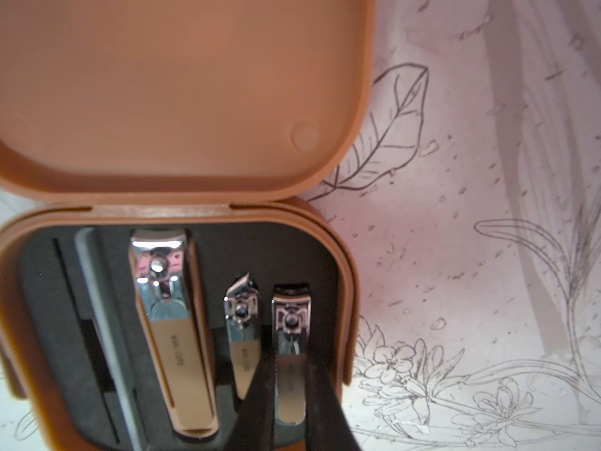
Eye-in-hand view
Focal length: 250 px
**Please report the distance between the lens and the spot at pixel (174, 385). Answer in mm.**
88 millimetres

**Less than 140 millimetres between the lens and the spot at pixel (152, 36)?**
yes

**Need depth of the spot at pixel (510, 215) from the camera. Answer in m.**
0.099 metres

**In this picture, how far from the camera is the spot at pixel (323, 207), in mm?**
89 millimetres

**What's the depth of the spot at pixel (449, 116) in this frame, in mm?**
84 millimetres

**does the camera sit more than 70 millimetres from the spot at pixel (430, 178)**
yes

